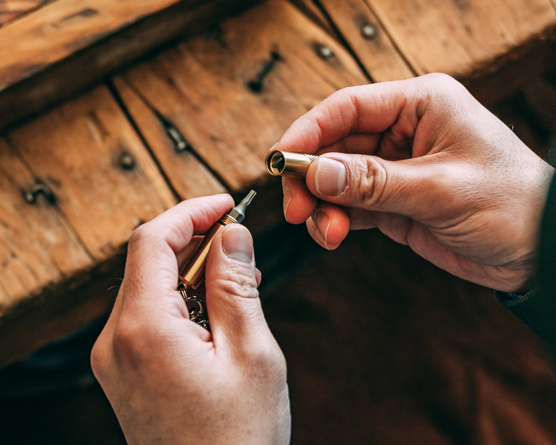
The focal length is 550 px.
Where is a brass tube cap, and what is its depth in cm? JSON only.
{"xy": [288, 163], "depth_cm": 22.9}
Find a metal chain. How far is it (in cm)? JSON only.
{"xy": [194, 308], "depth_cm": 24.5}
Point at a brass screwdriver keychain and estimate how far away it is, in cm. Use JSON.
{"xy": [199, 262], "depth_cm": 23.0}
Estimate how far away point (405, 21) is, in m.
0.289
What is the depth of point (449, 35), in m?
0.287
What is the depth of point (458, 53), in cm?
28.5
